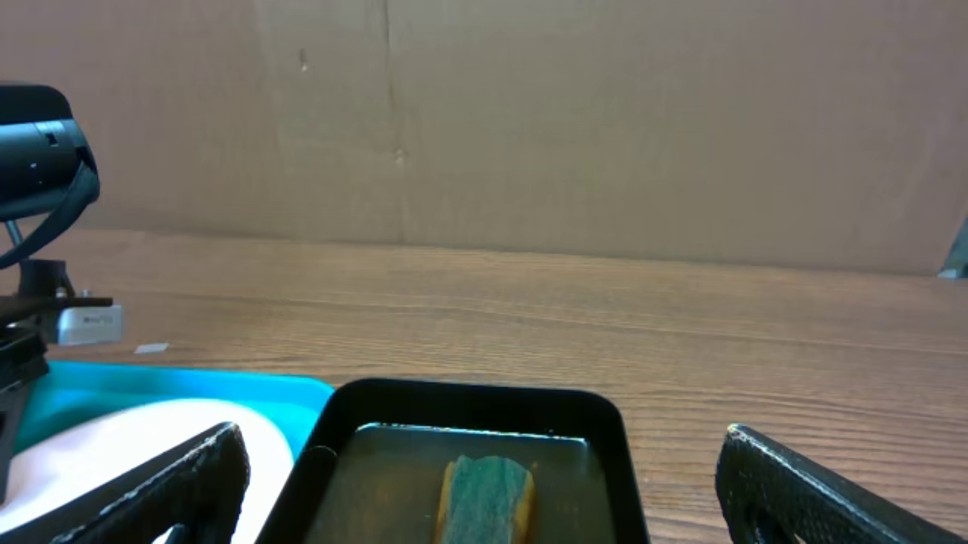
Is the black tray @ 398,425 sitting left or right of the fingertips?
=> The black tray @ 398,425? left.
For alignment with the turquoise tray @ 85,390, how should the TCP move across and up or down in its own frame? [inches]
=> Move the gripper 12.1 in left and 6.7 in down.
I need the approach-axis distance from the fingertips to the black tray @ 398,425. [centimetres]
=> 19.3 cm or so.
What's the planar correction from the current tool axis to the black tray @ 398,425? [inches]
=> To center the black tray @ 398,425 on the tool axis, the gripper moves 2.3 in left and 6.6 in down.
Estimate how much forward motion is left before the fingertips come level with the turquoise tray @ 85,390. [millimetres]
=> Estimated 229 mm.
